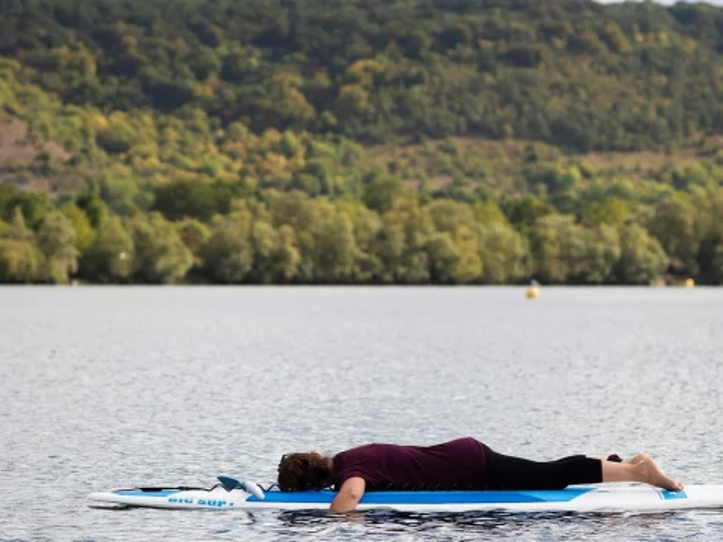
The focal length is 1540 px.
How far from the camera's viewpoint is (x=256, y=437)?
32.8m

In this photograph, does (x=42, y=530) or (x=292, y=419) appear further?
(x=292, y=419)

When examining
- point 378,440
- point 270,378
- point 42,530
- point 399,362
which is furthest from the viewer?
point 399,362

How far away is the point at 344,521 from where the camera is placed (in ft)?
73.5

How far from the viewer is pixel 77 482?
86.7 feet

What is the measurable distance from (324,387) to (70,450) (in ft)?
57.0

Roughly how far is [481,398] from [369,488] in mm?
21477

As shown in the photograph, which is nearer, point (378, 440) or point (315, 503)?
point (315, 503)

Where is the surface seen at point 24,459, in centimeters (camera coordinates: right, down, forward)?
(-643, 361, 2935)

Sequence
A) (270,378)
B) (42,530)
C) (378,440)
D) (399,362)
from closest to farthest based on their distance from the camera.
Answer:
(42,530)
(378,440)
(270,378)
(399,362)

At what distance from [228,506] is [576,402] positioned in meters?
21.0

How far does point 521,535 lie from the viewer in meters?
21.6

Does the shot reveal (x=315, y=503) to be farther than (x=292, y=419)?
No

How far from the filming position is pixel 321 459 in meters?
22.9

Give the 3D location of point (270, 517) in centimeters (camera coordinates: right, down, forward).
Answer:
(-137, 371, 2316)

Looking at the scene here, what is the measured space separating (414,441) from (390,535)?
11117 mm

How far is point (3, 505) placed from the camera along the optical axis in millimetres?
23912

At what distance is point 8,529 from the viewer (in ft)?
71.9

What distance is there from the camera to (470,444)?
22.8 m

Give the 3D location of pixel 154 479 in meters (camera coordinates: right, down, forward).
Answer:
(-3.62, 3.65, 26.86)

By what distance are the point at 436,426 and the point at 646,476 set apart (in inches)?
514

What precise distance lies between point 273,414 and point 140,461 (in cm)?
911

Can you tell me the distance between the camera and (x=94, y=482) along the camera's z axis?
2638cm
